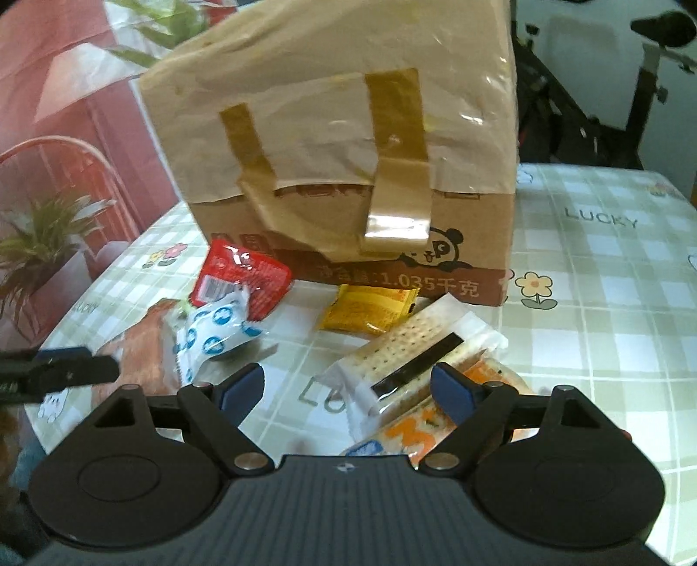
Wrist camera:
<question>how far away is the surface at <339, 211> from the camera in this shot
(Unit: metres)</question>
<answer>0.207 m.</answer>
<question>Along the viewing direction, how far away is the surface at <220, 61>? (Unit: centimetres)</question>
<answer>15.4 cm.</answer>
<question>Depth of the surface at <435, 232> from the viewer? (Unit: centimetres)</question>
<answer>18.8 cm.</answer>
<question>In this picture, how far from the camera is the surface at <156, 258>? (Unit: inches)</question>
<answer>16.2 in.</answer>
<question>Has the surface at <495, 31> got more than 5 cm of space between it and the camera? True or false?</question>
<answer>True.</answer>
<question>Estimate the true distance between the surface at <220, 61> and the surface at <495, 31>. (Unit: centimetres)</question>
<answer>15.5 cm.</answer>
